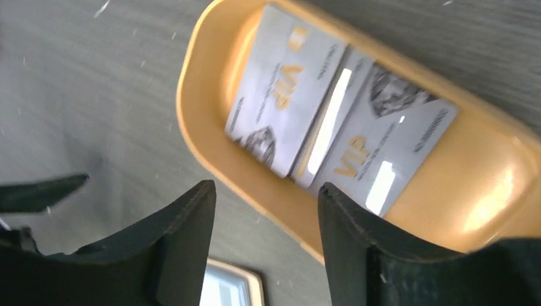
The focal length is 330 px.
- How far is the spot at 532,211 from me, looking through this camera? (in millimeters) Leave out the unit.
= 151
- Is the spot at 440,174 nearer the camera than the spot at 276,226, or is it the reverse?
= spot at 440,174
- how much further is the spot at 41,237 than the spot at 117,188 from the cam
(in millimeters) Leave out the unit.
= 135
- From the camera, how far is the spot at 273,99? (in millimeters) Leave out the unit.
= 190
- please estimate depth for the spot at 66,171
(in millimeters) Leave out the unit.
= 374
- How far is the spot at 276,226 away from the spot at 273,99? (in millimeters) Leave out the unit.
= 94
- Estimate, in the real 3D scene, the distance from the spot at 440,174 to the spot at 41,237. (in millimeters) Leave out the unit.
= 515
